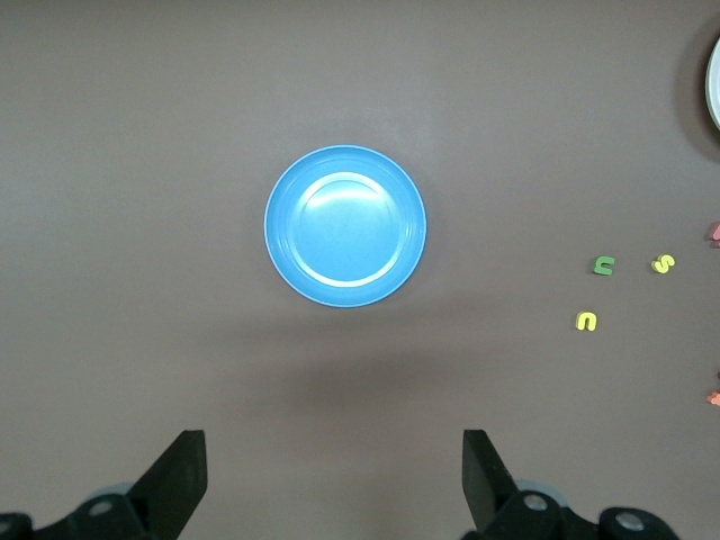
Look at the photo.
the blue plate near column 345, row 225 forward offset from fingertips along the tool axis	39.4 centimeters
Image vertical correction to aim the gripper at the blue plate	Up
